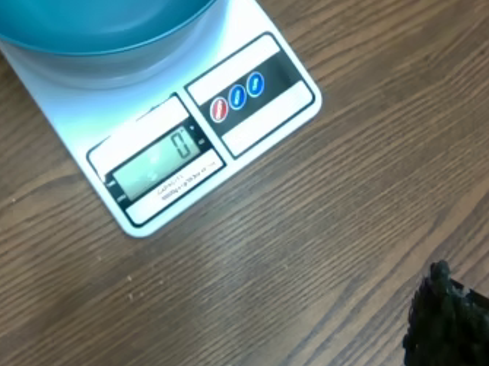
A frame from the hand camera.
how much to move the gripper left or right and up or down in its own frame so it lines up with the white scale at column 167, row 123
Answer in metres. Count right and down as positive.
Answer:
[-0.018, 0.054]
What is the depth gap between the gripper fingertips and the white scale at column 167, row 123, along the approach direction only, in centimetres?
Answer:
19.5
